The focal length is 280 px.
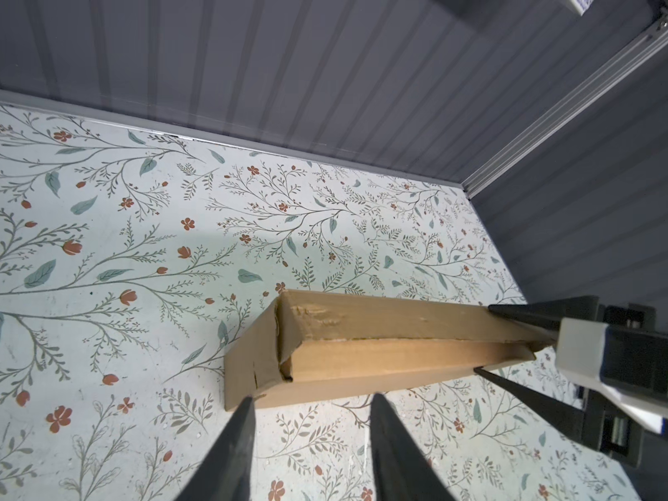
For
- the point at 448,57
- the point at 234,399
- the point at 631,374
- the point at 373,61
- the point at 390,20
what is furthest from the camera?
the point at 448,57

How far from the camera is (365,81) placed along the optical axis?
483mm

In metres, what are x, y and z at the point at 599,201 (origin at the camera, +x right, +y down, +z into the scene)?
(0.568, -0.099, 0.653)

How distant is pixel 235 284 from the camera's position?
1.125ft

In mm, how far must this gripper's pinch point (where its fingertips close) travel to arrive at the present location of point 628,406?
186

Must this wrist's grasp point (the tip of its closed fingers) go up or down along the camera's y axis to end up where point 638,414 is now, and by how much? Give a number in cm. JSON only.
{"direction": "down", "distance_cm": 3.7}

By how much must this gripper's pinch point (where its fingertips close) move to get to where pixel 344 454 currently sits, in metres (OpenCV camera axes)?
(0.019, 0.163, 0.223)

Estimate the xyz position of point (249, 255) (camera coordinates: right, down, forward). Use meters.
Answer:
(-0.115, 0.007, 0.372)

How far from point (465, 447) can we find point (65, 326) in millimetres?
498

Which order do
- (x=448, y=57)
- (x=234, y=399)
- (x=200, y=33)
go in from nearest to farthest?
(x=234, y=399)
(x=200, y=33)
(x=448, y=57)

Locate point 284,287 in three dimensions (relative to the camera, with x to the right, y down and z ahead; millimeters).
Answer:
(-68, 47, 378)

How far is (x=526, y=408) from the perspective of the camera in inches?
20.05

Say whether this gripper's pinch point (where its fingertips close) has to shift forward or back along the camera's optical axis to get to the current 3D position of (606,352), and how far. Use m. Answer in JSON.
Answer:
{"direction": "forward", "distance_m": 0.068}

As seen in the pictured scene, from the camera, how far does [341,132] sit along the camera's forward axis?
562 mm

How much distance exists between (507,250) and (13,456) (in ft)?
3.10

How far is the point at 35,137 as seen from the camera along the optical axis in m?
0.30

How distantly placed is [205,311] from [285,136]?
348mm

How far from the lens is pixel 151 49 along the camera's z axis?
0.34 meters

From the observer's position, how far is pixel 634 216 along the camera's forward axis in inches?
24.00

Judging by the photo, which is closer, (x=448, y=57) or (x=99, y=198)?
(x=99, y=198)

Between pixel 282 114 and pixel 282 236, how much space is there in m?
0.21

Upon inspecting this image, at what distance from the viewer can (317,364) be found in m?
0.18

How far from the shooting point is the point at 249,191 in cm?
42.3

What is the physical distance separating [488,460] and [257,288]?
396 millimetres

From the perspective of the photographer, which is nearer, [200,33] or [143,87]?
[200,33]

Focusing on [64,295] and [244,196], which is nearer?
[64,295]

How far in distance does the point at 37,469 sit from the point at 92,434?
34mm
